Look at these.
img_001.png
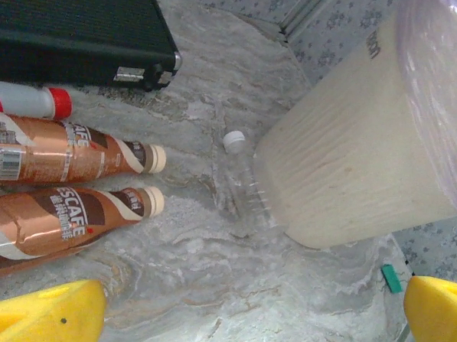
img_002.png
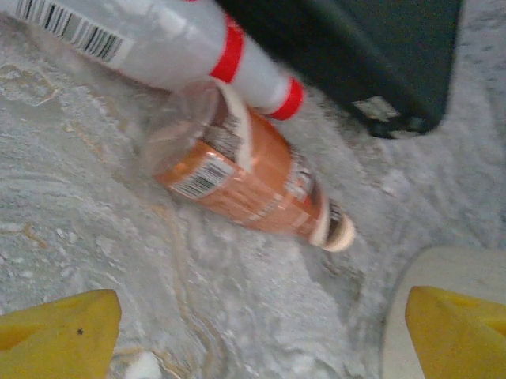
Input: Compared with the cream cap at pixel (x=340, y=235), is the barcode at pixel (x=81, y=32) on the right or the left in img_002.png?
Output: left
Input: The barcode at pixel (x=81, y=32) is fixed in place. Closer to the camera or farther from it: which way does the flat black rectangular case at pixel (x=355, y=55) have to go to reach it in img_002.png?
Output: closer
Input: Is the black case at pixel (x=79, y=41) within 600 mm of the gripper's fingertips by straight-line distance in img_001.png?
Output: yep
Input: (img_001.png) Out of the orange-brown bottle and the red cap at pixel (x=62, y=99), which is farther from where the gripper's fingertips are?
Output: the red cap
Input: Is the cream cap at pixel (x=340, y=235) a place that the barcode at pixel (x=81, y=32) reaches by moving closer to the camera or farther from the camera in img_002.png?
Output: farther
